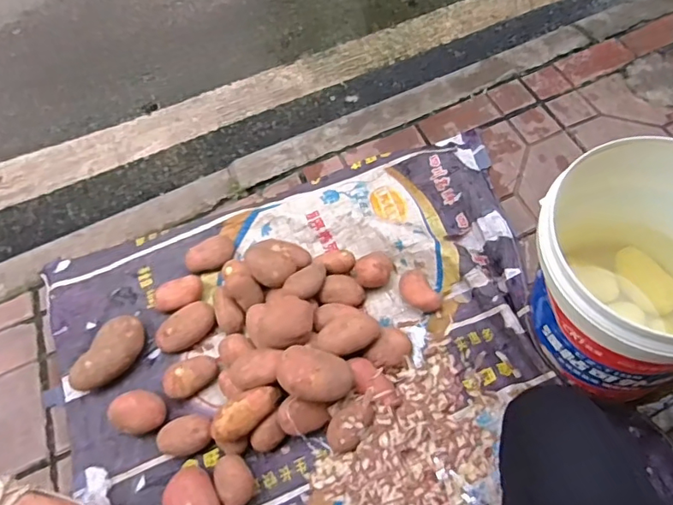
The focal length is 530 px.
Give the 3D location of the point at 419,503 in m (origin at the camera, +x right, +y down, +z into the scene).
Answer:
(0.135, 0.398, 0.861)

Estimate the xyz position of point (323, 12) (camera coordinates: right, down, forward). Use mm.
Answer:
(-37, -733, 1594)

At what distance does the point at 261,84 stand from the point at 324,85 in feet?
0.578

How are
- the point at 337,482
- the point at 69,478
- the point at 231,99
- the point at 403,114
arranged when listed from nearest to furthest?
the point at 337,482
the point at 69,478
the point at 403,114
the point at 231,99

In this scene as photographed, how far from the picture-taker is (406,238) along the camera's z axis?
105.0 cm

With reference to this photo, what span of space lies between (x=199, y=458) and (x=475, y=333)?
528mm

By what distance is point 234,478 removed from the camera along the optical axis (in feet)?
3.008

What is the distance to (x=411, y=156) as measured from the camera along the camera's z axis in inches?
46.76

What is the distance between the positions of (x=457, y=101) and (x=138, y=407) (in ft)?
3.087

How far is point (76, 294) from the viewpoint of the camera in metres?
1.163

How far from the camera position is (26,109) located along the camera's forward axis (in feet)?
5.135

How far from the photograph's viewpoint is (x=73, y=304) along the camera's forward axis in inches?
45.38

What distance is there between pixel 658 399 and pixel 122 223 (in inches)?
44.91

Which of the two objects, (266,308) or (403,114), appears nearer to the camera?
(266,308)

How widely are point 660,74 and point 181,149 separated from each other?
1.227 metres

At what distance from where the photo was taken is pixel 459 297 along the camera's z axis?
1006mm

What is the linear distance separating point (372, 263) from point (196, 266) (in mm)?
369

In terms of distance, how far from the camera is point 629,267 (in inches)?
36.74

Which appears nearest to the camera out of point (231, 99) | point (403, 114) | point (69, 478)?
point (69, 478)

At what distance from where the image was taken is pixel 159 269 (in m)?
1.157

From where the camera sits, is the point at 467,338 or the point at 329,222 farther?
the point at 329,222

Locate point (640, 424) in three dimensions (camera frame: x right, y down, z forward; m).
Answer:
(0.498, 0.282, 0.835)

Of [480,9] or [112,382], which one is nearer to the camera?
[112,382]
